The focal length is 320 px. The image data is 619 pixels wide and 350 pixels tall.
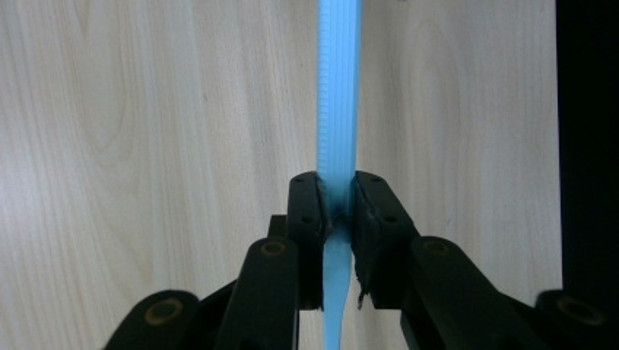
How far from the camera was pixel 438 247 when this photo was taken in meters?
0.068

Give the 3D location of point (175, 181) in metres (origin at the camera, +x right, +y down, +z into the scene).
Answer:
(-0.081, 0.004, 0.192)

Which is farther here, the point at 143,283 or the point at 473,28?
the point at 143,283

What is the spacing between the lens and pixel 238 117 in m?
0.183

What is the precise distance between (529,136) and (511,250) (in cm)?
6.4

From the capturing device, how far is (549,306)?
56 millimetres

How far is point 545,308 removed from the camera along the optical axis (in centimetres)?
5.6

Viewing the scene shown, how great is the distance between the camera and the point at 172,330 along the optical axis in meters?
0.052

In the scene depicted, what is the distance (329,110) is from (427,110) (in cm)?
11.3

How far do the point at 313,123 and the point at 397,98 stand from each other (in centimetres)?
4.9

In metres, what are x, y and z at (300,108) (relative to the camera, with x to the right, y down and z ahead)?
(-0.005, -0.038, 0.180)

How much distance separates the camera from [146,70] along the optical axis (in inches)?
7.31

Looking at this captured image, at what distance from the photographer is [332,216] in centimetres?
8.8

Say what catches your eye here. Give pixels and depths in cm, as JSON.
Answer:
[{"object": "stick", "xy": [339, 94], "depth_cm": 7.9}]

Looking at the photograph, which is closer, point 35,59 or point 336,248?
point 336,248

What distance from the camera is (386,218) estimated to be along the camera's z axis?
0.073 m

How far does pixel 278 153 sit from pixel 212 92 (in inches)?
2.05

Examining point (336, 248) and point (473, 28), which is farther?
point (473, 28)
